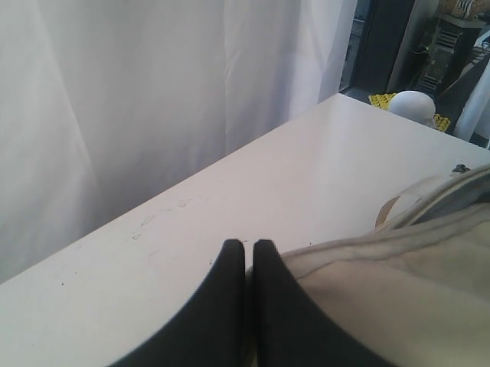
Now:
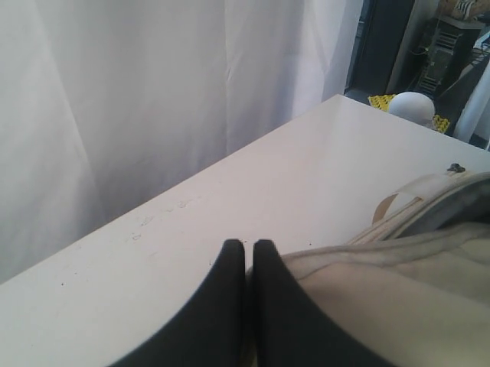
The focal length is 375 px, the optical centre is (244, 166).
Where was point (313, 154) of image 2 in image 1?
[313, 153]
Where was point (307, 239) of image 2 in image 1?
[307, 239]
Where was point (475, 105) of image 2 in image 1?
[475, 103]
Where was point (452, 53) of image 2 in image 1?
[452, 51]
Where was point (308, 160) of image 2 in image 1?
[308, 160]
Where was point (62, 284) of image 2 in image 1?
[62, 284]
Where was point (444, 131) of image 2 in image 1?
[444, 130]
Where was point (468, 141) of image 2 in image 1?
[468, 139]
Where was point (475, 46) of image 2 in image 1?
[476, 44]
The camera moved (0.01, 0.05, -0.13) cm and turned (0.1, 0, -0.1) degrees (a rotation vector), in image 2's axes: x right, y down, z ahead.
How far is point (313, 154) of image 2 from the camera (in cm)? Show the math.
In image 1: (313, 153)
Lens distortion: small
With the camera's turn undone = (313, 153) rotated by (-0.1, 0, 0.1) degrees = (313, 154)
Parallax in x = 313 - 313 = 0 px, too small to triangulate
Estimated depth ≈ 60.4 cm
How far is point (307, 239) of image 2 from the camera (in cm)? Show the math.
In image 1: (307, 239)
Lens distortion: small
With the camera's turn undone = (307, 239) rotated by (-0.1, 0, 0.1) degrees = (307, 240)
Parallax in y = 240 - 239 = 1 px, too small to triangulate
Estimated depth ≈ 44.5 cm
